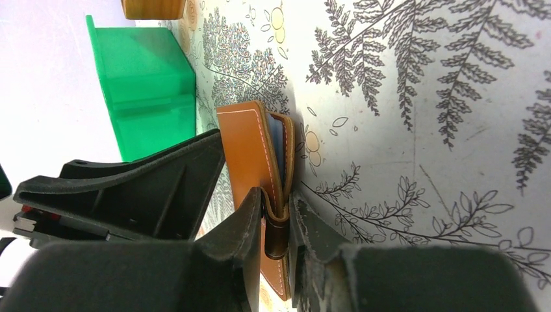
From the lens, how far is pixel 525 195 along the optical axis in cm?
6.3

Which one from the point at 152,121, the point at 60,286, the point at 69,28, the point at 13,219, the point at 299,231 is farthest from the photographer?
the point at 69,28

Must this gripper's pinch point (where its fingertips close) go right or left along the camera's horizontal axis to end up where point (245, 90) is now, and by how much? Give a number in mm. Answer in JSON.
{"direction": "left", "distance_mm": 20}

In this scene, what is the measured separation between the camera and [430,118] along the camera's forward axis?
0.256 feet

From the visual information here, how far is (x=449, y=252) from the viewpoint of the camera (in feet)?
0.108

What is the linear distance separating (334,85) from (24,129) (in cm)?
68.7

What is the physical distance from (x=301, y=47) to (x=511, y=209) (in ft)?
0.303

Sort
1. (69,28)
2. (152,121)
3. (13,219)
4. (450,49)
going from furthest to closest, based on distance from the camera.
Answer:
(69,28) > (152,121) > (13,219) > (450,49)

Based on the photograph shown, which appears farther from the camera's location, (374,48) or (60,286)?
(374,48)

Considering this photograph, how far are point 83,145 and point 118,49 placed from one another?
44.8cm

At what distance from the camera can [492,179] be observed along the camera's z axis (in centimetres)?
6.8

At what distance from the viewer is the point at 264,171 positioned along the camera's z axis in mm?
138

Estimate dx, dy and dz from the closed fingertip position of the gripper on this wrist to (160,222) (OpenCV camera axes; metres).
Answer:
(-0.076, 0.023, 0.034)

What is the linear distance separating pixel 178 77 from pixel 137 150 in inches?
3.47

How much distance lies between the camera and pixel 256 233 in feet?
0.346

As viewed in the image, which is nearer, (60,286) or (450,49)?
(60,286)

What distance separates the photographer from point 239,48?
17.2 cm

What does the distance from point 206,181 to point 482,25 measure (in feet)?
0.556

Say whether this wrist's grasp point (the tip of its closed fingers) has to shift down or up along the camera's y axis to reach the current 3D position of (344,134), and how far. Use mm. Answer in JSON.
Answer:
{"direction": "up", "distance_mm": 28}

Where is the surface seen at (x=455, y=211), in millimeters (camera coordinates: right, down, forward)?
(49, 15, 78)

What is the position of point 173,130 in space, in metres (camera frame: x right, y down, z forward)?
(-0.110, -0.030, 0.295)

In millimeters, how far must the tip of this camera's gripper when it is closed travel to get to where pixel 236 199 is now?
44

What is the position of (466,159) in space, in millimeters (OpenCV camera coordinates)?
(49, 0, 72)

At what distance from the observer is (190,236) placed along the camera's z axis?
0.190 meters

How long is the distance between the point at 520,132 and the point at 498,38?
2.1 centimetres

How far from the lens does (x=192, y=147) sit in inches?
7.45
